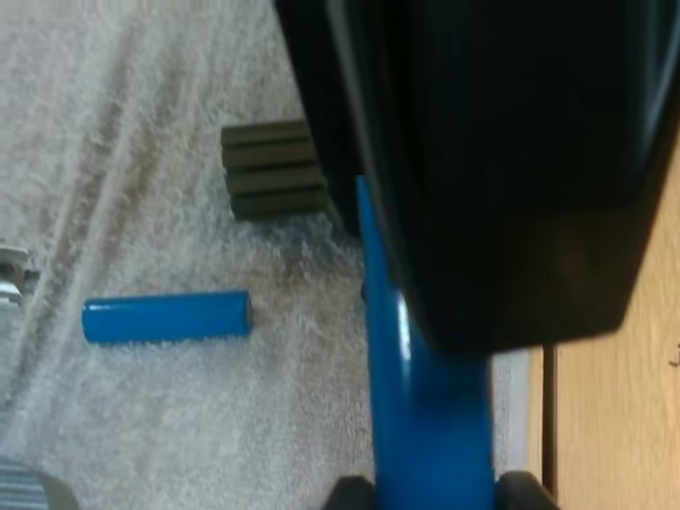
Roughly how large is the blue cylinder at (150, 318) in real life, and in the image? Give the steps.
Real span ≈ 6.6 cm
Edges: (81, 322), (250, 313)
Span in the image = √((250 - 81)² + (322 - 313)²) = 169 px
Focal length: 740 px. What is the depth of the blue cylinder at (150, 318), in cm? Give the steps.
Distance = focal length × real span / span in the image = 740 × 6.6 / 169 = 28.9 cm
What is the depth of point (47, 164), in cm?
34.1
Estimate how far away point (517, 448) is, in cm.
29.5
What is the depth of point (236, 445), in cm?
29.3
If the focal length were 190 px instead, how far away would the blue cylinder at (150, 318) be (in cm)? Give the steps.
Distance = focal length × real span / span in the image = 190 × 6.6 / 169 = 7.4 cm
